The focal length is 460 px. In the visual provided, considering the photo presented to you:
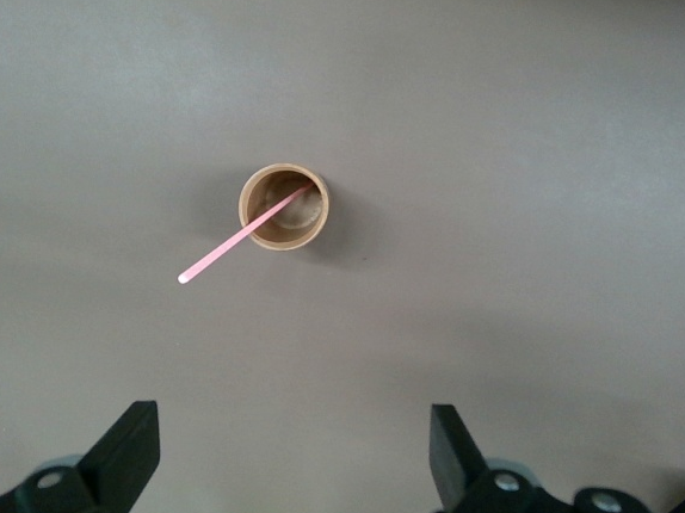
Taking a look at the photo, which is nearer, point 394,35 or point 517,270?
point 394,35

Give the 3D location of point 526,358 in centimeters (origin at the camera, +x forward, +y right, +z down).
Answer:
(58.4, 23.0, 12.7)

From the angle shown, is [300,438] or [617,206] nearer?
[617,206]

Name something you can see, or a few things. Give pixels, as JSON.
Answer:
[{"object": "cup", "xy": [285, 214]}, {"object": "chopstick", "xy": [224, 251]}]

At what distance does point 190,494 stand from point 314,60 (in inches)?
22.74

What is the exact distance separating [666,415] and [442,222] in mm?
385

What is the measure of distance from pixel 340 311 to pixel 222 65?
0.322 metres

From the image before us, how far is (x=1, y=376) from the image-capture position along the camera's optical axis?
0.584 metres

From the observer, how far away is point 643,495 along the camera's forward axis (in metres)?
0.619

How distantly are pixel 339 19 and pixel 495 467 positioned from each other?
1.923 ft

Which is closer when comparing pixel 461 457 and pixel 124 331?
pixel 461 457

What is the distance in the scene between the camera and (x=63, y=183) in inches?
21.30

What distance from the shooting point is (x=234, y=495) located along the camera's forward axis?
2.023 feet

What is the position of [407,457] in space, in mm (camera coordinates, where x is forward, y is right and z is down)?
(608, 85, 262)

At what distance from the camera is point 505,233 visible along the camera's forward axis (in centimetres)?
55.5

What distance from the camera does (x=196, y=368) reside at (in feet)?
1.915

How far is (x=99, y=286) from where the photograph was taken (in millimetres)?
564

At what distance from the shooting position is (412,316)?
0.573 meters
